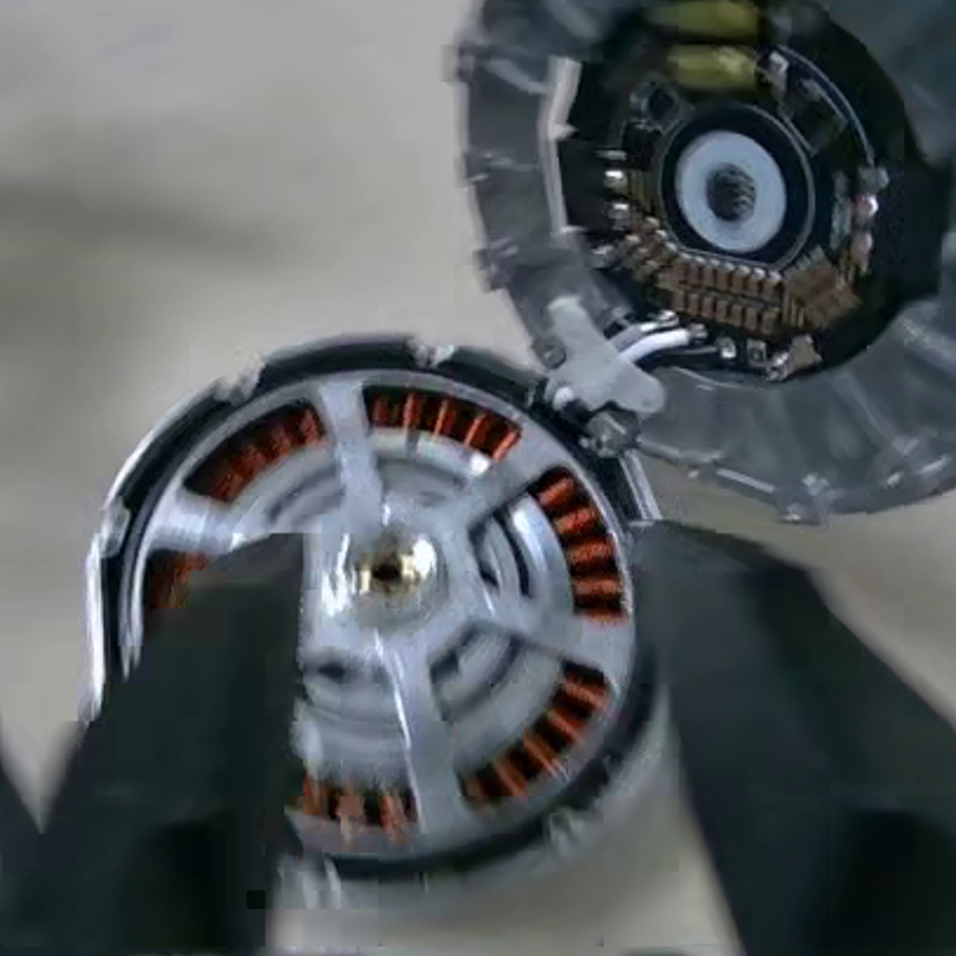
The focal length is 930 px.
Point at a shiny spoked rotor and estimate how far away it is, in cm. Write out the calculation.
Location: (475, 698)
Edge pixels: (185, 409), (612, 791)
Size in the image = sqrt((612 - 185)^2 + (791 - 409)^2) = 573 px
Real size: about 9.0 cm
Distance from the camera = focal length * real size / size in the image = 930 * 9.0 / 573 = 14.6 cm
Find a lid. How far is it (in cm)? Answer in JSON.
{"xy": [830, 153], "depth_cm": 11.2}
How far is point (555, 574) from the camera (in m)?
0.151
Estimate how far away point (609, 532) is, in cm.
15.3
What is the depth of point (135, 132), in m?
0.231
